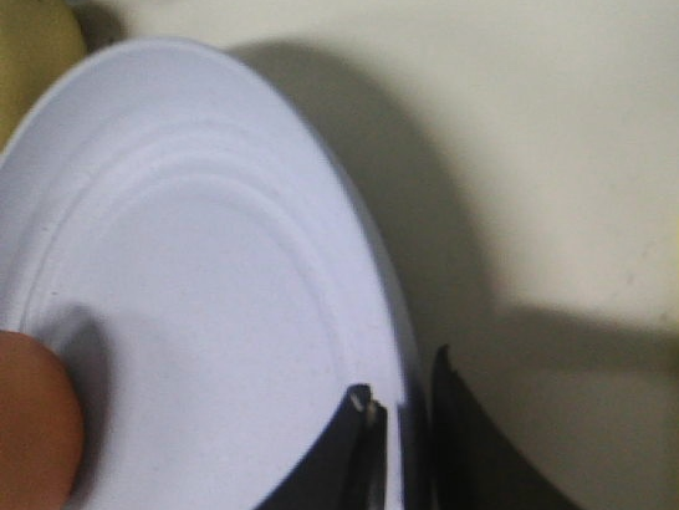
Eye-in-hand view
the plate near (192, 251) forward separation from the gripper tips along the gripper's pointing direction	8 cm
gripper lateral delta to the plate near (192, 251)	left 6 cm
